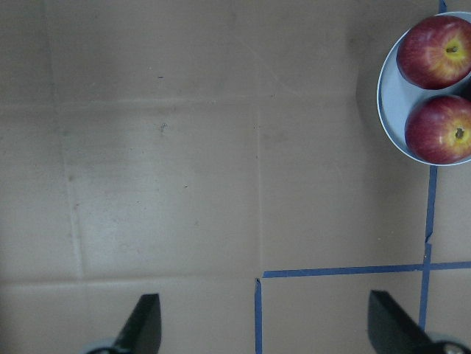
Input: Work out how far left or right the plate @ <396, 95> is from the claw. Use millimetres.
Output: right by 187
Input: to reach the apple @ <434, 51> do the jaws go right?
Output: Yes
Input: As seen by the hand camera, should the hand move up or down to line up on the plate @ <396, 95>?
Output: up
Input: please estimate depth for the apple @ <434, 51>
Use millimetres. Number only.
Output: 357
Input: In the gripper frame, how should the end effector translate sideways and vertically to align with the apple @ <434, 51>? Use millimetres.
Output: right by 195, up by 171
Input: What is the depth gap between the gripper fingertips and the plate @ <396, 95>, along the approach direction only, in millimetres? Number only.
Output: 279
